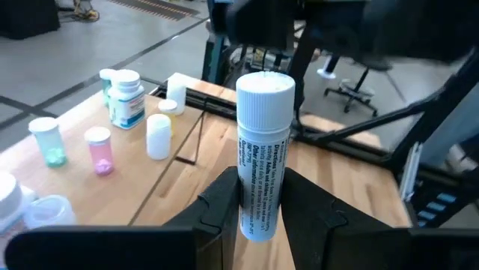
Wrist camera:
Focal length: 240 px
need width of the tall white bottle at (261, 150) 1.8 cm
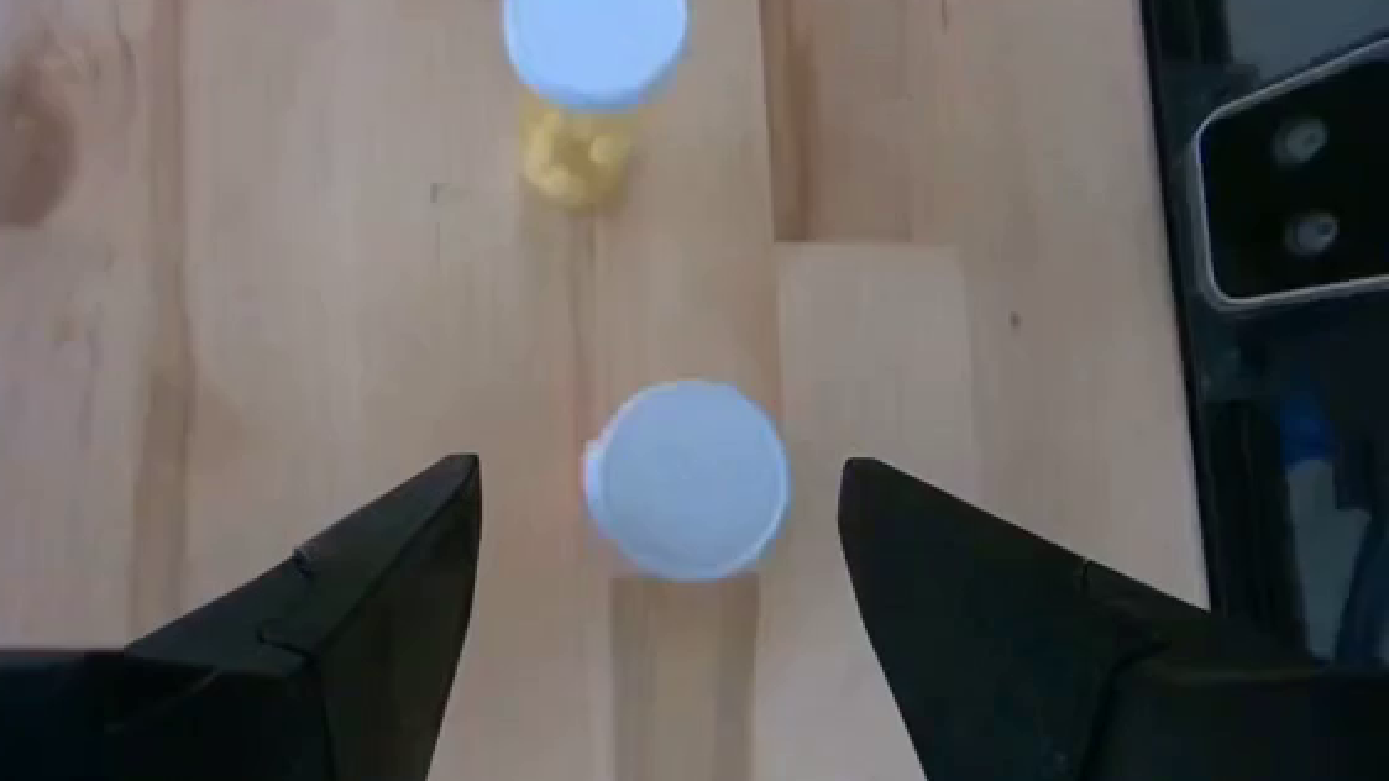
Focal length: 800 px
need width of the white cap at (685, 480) 2.7 cm
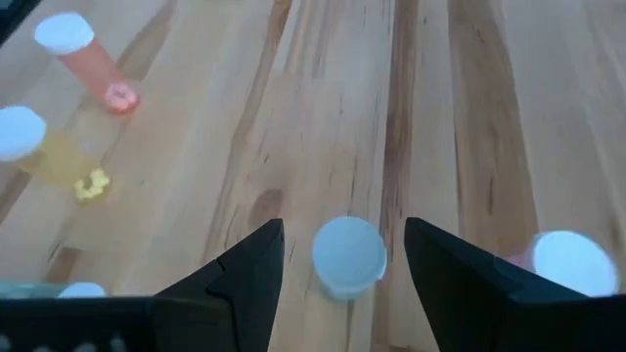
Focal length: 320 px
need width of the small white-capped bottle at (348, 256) 2.7 cm
